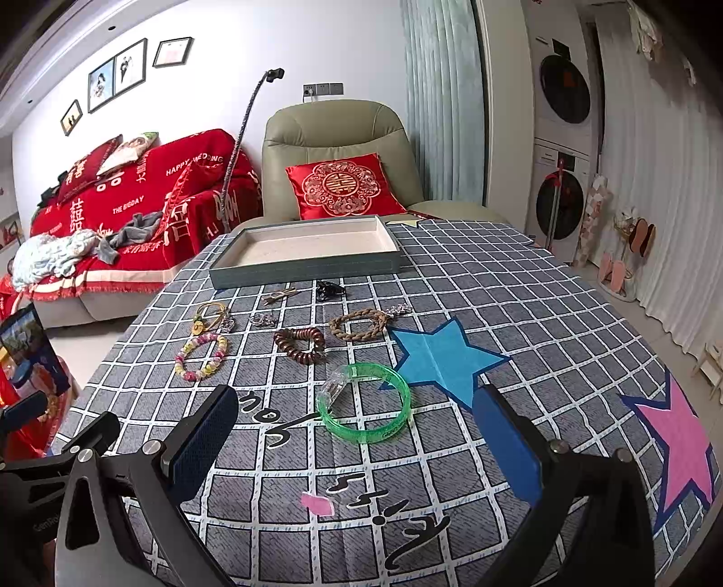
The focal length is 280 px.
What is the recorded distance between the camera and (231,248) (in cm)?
47.9

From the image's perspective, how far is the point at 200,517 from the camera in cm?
12.9

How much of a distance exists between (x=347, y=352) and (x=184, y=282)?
0.34m

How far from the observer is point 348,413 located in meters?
0.21

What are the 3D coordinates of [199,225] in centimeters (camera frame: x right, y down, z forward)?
(-58.1, -31.3, 89.9)

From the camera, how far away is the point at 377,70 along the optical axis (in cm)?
133.0

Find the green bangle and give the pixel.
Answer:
(366,404)

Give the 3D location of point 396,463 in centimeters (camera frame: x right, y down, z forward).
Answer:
(3.0, 10.9, 17.2)

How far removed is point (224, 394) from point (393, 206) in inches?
41.66

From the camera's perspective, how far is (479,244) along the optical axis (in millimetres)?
509

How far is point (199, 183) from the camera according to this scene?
40.56 inches

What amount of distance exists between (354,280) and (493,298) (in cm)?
19.8

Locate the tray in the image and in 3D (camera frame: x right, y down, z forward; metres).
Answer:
(307, 268), at (-0.066, -0.057, 0.392)

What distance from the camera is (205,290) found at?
0.41 meters

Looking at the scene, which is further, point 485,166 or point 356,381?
point 485,166

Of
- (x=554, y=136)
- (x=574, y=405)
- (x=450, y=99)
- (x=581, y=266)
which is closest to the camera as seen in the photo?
(x=574, y=405)

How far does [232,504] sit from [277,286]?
30.8cm

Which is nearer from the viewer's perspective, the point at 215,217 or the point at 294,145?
the point at 215,217

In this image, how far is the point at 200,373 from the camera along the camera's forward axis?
0.803ft
